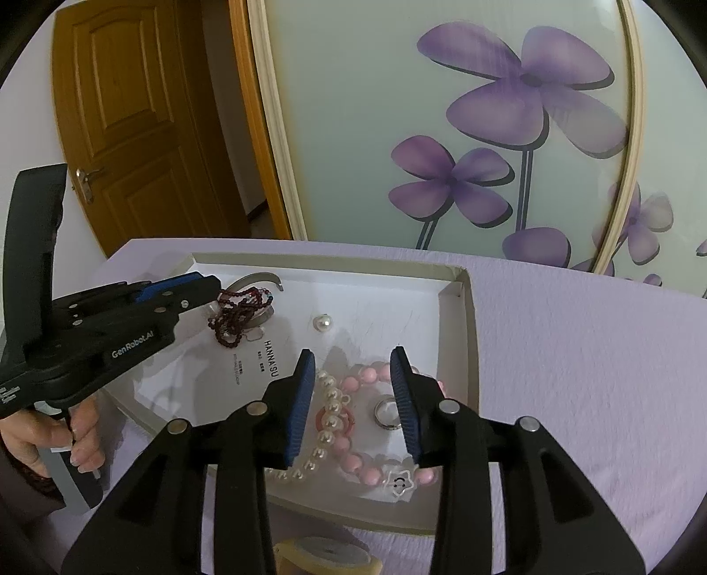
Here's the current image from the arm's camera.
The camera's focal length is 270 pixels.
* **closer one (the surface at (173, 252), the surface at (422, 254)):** the surface at (422, 254)
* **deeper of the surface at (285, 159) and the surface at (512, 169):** the surface at (285, 159)
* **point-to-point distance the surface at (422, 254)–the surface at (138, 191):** 140.3 cm
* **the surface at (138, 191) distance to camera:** 97.7 cm
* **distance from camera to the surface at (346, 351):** 19.4 cm
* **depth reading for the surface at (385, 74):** 41.1 cm
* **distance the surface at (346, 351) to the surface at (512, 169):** 51.8 cm
